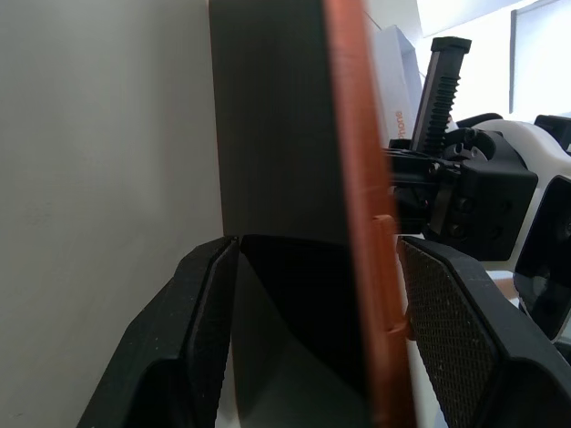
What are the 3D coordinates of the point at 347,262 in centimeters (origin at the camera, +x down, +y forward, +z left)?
(1.2, 8.5, -1.5)

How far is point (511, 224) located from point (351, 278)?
80 mm

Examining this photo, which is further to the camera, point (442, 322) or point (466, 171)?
point (466, 171)

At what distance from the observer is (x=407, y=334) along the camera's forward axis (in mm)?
86

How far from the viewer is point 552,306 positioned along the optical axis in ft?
0.37

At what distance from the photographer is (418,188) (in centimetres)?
14.3

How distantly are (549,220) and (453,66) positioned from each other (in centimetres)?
7.7

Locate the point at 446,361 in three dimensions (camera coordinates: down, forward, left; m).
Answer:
(0.030, 0.071, -0.032)

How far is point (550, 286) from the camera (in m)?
0.11

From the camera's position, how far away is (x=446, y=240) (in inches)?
5.22

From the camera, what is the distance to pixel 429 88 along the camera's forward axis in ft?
0.52

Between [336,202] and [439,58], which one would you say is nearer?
[336,202]

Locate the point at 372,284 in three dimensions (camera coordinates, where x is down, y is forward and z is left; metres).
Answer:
(0.017, 0.084, -0.020)

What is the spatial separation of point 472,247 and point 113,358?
0.397 ft

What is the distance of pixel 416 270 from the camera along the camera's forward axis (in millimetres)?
86

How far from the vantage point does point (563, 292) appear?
0.11m

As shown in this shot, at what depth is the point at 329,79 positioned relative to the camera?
83 millimetres

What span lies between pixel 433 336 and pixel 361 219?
0.03 meters

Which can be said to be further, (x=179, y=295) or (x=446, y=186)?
(x=446, y=186)

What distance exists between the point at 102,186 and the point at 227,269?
0.05 m
